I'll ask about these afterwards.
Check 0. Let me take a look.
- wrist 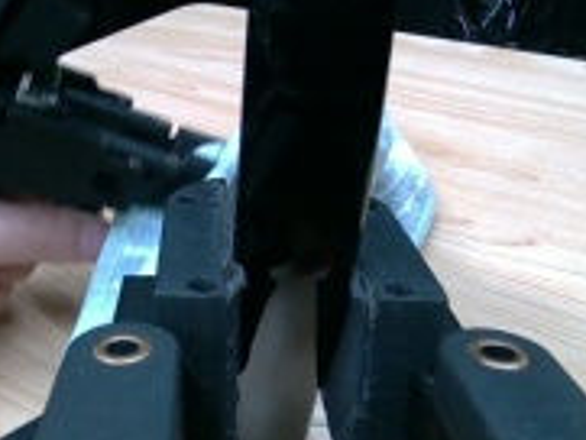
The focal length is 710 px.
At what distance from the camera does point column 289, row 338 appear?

Around 88 millimetres

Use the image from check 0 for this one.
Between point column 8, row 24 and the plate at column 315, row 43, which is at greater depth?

Point column 8, row 24

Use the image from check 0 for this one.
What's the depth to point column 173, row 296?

Around 77 millimetres

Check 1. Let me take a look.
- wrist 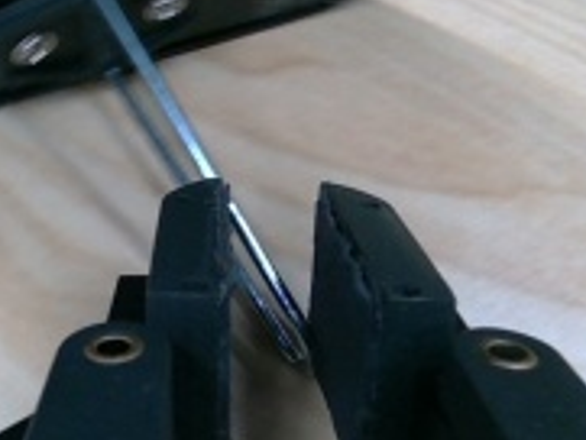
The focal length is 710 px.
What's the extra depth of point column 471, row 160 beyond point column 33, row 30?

Around 27 millimetres

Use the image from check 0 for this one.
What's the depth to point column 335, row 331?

Around 89 millimetres

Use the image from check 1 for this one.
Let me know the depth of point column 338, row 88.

Around 146 millimetres

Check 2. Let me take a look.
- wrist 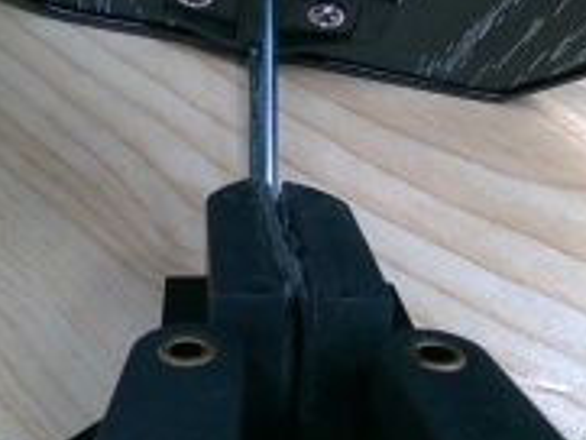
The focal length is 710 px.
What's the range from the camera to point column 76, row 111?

Around 132 millimetres

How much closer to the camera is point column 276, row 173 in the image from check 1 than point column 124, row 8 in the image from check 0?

1284 millimetres

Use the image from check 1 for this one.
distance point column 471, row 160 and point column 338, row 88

Around 30 millimetres

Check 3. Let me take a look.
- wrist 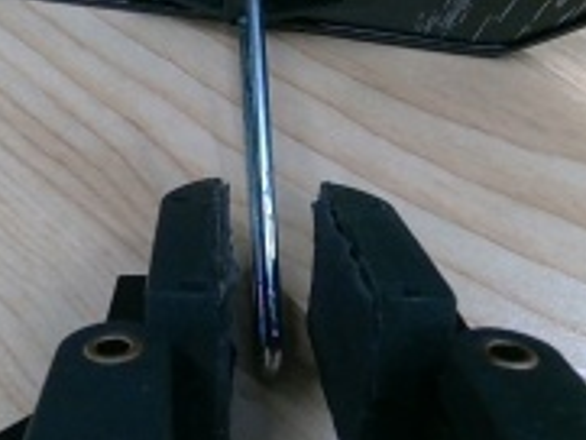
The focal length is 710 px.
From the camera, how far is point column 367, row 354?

Around 75 millimetres

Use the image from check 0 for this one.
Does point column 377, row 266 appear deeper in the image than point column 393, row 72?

No

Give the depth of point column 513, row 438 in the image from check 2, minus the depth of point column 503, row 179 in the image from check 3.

-73 millimetres

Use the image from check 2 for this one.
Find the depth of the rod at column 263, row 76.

Around 115 millimetres

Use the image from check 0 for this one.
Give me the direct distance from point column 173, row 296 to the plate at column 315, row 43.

Around 31 millimetres

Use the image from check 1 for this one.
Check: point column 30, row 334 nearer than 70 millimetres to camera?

No

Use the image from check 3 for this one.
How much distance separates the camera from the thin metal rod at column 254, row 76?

Around 106 millimetres

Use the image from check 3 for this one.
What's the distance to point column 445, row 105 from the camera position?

Around 142 millimetres

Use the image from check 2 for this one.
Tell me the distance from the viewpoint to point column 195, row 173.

Around 130 millimetres

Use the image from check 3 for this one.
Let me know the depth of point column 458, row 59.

Around 149 millimetres

